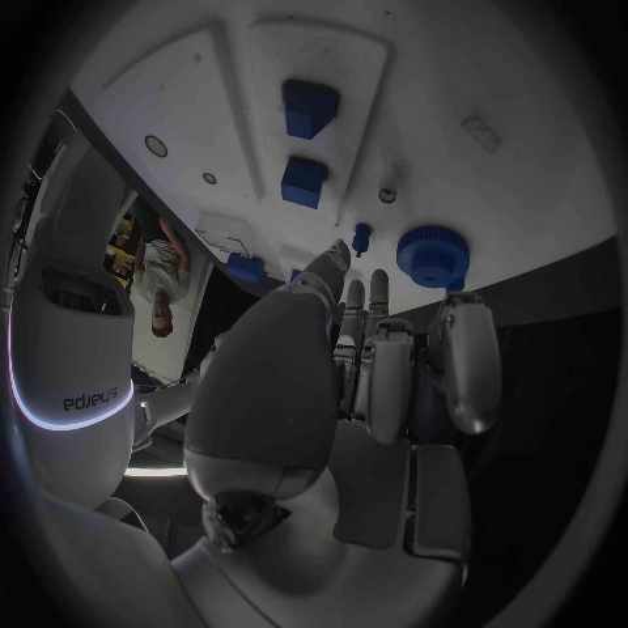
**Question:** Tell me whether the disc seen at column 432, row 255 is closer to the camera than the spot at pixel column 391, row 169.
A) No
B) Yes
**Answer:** A

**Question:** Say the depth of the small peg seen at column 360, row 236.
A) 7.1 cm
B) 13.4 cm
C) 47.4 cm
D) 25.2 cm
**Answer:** B

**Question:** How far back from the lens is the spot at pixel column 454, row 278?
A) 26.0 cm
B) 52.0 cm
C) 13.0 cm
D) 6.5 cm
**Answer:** C

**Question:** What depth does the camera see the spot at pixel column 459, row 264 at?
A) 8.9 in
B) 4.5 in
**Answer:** B

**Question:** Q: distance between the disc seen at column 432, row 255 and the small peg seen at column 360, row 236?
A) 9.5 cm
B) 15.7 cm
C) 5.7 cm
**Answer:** C

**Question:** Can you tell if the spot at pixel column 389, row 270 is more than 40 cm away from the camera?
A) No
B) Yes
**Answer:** A

